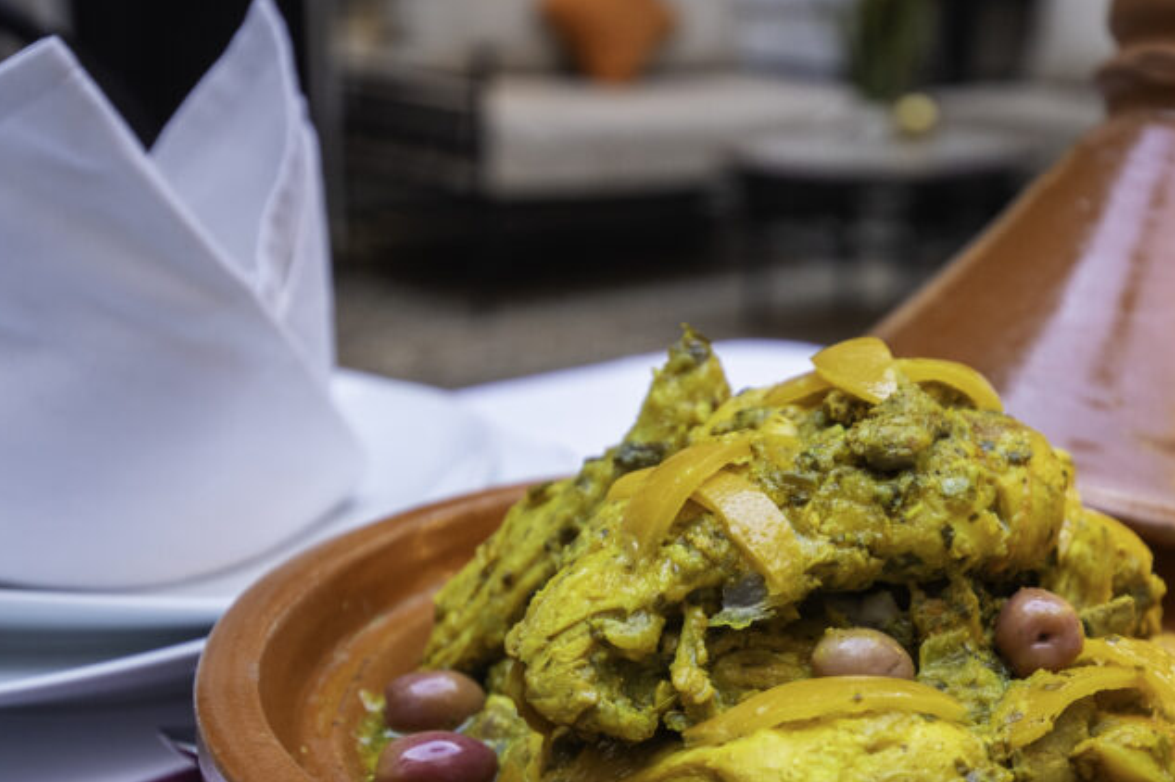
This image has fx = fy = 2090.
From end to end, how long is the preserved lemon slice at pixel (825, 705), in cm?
I'd put the preserved lemon slice at pixel (825, 705) at 6.0 cm.
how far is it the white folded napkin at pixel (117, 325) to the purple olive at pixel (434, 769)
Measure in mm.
Around 183 mm, point to point.
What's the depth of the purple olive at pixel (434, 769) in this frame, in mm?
Somewhere near 476 mm.
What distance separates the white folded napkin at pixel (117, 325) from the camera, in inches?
Around 22.7 in.
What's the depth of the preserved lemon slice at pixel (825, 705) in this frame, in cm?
Somewhere near 44.6 cm.
